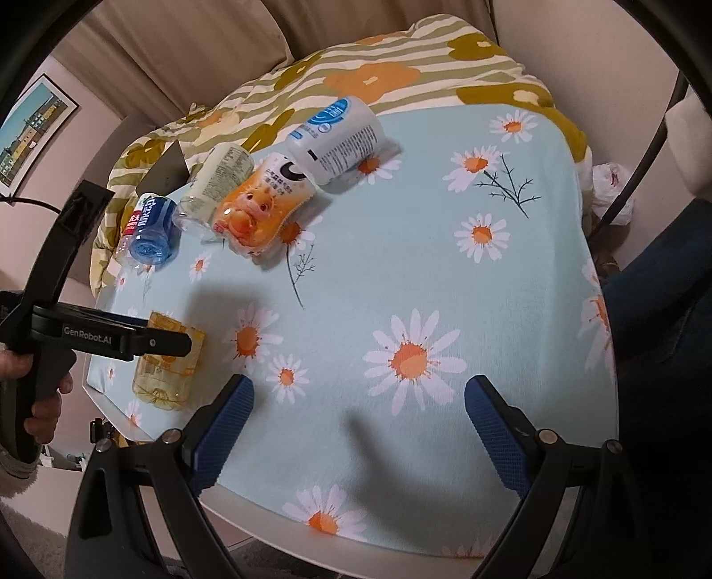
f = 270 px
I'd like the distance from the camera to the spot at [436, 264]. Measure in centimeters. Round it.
approx. 18 centimeters
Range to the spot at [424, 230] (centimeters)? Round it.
approx. 19 centimeters
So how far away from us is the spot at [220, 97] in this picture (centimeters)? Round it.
approx. 116 centimeters
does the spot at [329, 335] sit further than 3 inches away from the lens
yes
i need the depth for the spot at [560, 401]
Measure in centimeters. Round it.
approx. 12 centimeters
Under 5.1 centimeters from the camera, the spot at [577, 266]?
no
